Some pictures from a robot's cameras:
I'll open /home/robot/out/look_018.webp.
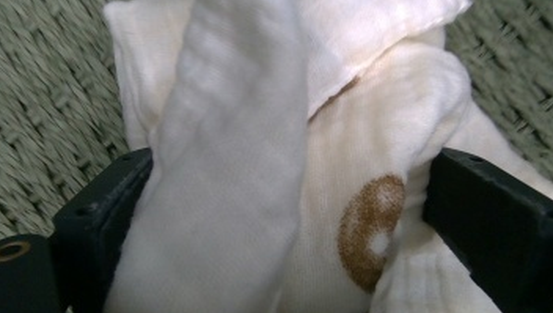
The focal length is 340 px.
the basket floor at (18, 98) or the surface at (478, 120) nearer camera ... The surface at (478, 120)
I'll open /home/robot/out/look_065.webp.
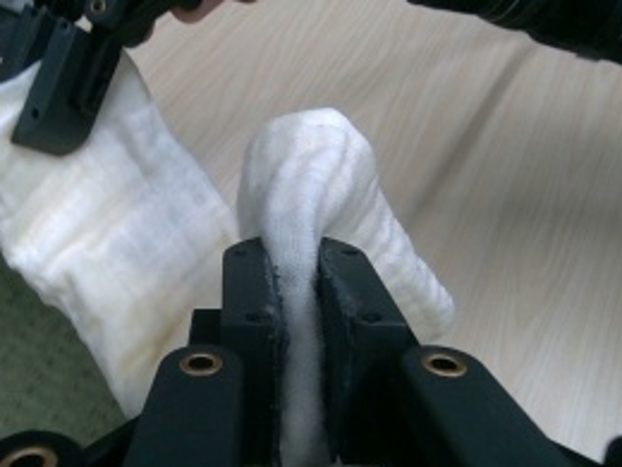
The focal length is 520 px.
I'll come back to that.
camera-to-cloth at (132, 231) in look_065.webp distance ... 18cm
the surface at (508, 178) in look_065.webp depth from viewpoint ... 44cm
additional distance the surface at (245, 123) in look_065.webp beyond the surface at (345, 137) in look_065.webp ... 34cm
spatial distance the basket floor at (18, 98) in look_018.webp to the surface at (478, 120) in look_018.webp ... 15cm
